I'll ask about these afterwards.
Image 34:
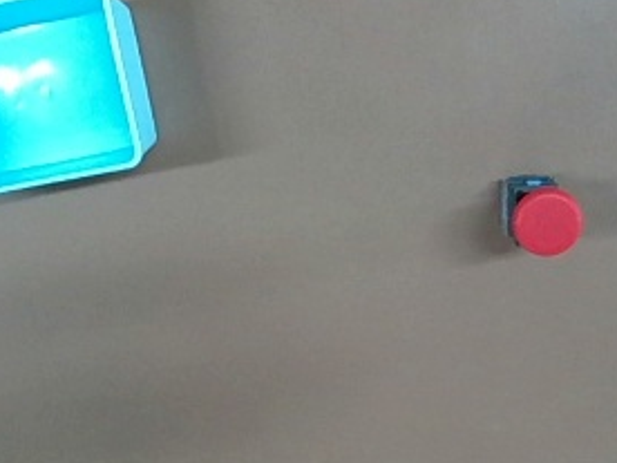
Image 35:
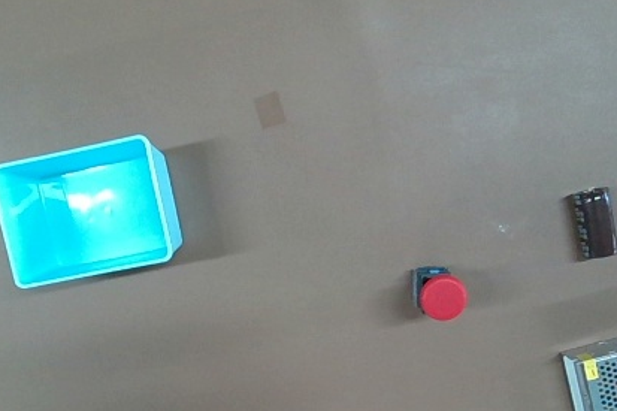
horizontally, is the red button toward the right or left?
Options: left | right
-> right
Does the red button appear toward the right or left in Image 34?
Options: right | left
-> right
